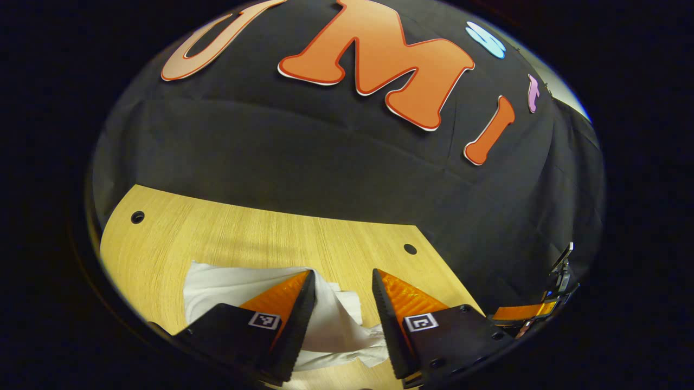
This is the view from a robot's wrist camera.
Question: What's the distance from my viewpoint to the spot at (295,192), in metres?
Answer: 0.413 m.

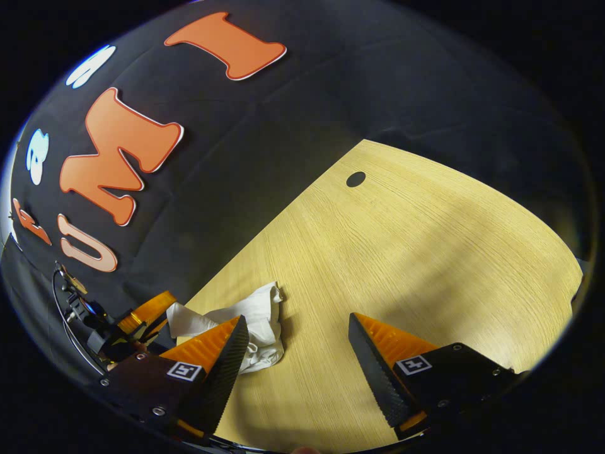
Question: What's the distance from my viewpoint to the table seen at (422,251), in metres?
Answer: 0.260 m.

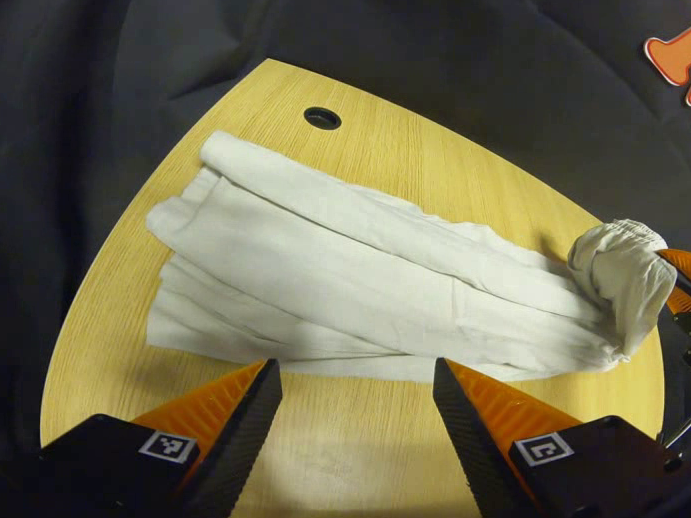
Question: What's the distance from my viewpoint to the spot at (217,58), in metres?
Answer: 0.409 m.

